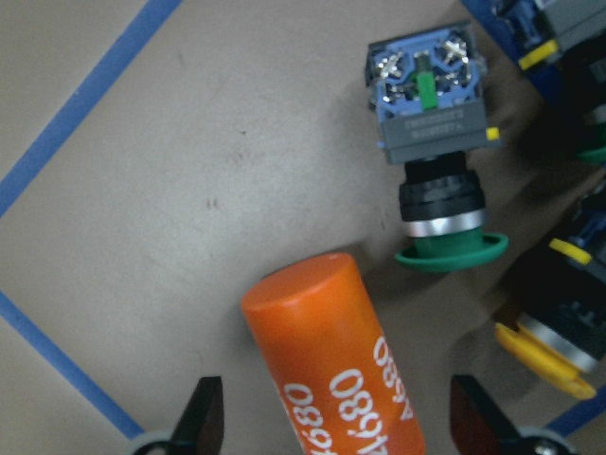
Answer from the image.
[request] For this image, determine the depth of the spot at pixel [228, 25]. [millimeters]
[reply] 169 millimeters
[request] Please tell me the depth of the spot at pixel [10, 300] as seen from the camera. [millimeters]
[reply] 204 millimeters
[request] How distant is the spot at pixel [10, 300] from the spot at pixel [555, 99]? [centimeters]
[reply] 24.8 centimeters
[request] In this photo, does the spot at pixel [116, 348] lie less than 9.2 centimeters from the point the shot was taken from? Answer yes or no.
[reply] no
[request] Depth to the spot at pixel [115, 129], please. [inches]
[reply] 7.2 inches
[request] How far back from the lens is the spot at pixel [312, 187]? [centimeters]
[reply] 17.8 centimeters
